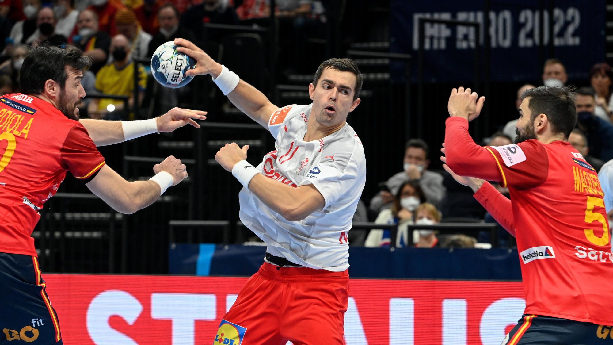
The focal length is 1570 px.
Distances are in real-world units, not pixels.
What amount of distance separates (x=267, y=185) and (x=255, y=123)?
14009 millimetres

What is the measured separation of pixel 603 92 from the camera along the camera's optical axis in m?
19.9

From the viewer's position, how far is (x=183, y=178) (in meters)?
10.1

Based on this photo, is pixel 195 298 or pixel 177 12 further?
pixel 177 12

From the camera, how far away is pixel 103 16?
1044 inches

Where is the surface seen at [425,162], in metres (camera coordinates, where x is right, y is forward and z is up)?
(1.46, 19.33, 0.12)

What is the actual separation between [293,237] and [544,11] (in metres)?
13.9

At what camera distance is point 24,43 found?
85.5ft

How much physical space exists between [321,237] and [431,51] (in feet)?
46.3

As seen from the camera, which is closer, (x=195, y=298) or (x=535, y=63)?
(x=195, y=298)

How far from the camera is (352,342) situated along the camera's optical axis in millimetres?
13195

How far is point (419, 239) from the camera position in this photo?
55.7 feet

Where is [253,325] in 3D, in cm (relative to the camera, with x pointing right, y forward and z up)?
(-32, 942, -92)

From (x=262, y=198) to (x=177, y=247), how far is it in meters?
7.28

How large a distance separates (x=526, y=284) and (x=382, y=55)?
39.8ft

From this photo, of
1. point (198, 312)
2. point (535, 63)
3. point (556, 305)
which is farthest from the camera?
point (535, 63)

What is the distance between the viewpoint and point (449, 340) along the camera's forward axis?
12.9 m

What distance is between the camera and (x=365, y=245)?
17594 millimetres

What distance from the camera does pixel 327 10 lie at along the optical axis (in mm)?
22422

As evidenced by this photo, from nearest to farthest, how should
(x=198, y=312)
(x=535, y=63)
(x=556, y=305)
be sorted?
(x=556, y=305) < (x=198, y=312) < (x=535, y=63)

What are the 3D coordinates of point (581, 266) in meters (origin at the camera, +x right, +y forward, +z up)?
(1.51, 8.61, -0.51)

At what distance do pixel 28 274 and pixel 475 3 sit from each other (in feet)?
51.5
